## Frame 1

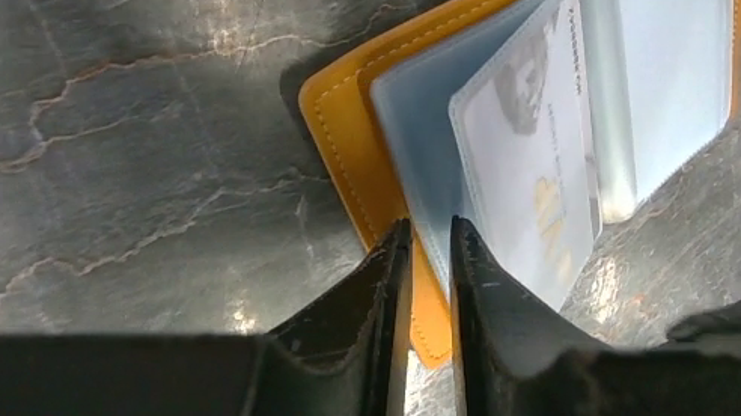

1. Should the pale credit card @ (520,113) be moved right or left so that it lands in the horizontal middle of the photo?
left
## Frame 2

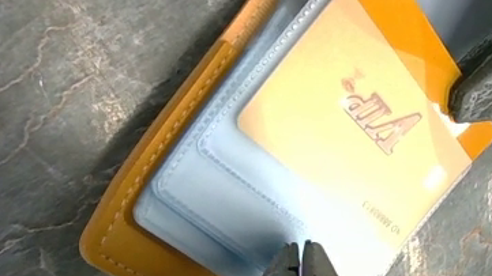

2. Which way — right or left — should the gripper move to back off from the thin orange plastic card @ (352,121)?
left
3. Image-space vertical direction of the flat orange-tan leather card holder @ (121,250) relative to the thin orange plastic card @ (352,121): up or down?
down
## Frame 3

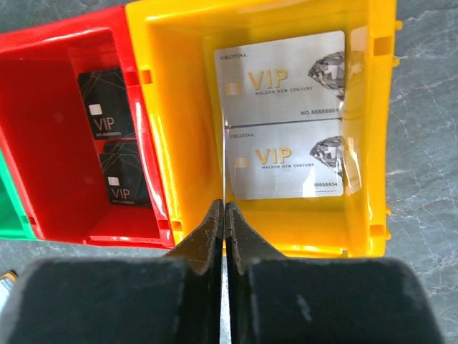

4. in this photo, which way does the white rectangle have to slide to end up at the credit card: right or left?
left
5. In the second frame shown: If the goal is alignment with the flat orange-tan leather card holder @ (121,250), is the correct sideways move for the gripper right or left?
left
